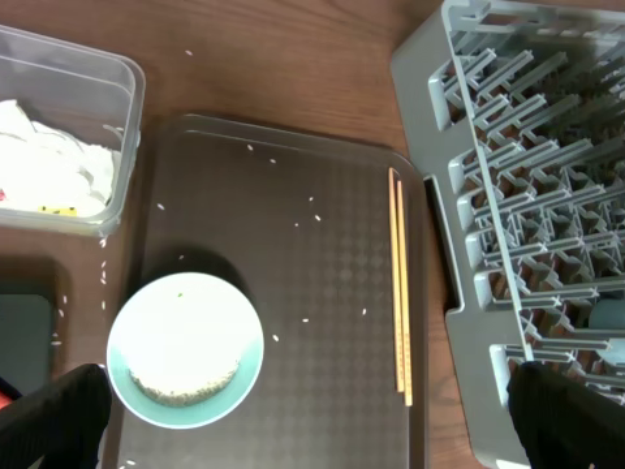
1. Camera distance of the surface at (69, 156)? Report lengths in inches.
Maybe 13.9 inches.
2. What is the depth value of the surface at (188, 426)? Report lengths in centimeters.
I'd estimate 32.4 centimeters.
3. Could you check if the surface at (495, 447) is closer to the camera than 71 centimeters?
yep
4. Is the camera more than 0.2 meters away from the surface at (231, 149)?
yep
